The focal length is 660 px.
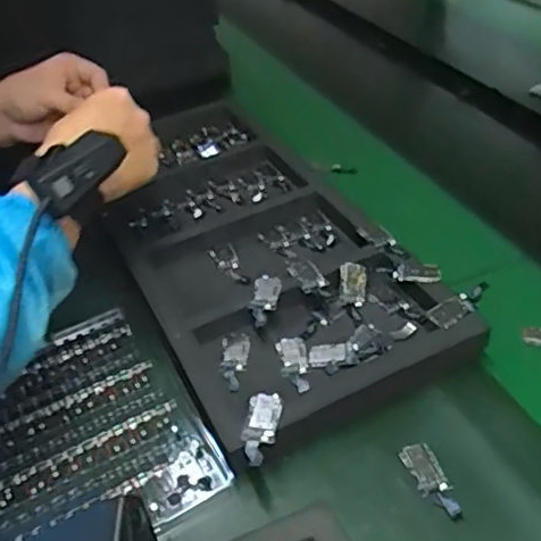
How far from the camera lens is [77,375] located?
544 millimetres

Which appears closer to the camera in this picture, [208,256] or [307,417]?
[307,417]

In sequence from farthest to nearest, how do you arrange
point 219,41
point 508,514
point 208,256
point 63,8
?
point 219,41 > point 63,8 > point 208,256 > point 508,514

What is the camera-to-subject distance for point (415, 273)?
0.553m

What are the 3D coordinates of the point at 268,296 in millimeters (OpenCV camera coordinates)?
(-1, 21, 548)

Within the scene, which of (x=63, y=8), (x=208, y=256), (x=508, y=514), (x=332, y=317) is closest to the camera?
(x=508, y=514)

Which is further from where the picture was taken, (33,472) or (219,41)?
(219,41)

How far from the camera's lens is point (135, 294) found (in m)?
0.605

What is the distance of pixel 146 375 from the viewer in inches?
21.12

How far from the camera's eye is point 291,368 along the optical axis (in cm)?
51.4

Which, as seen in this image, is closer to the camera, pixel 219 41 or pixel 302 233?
pixel 302 233

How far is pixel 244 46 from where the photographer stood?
2.965 feet

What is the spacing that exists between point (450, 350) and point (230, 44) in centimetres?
57.9

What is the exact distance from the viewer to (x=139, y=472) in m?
0.466

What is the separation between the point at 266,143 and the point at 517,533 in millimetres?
490

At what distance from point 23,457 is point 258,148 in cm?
41.8

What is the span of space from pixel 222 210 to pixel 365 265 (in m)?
0.189

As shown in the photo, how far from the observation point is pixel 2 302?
1.327 feet

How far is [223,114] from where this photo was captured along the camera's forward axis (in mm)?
833

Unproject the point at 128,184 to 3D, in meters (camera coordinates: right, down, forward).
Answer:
(-0.119, -0.072, 0.559)

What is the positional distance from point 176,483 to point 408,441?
165 mm

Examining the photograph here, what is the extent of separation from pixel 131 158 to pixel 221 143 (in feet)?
0.814

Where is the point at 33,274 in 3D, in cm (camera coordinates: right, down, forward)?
(-15.4, 0.3, 43.1)
